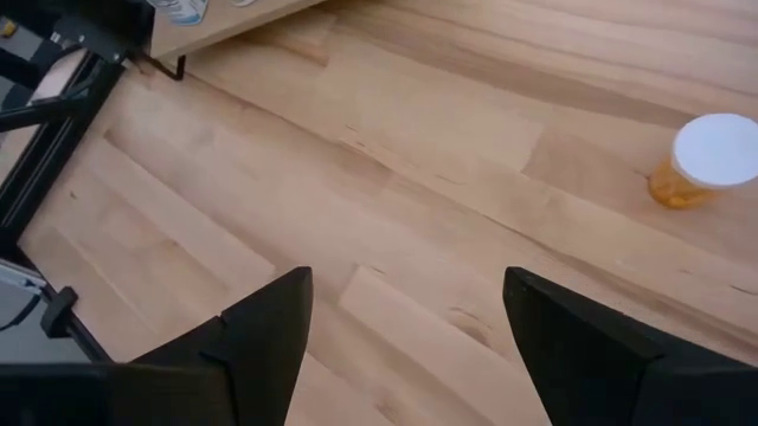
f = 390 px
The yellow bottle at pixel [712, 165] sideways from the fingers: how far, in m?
right by 0.182

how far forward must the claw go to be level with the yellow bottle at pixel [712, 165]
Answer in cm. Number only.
12.0

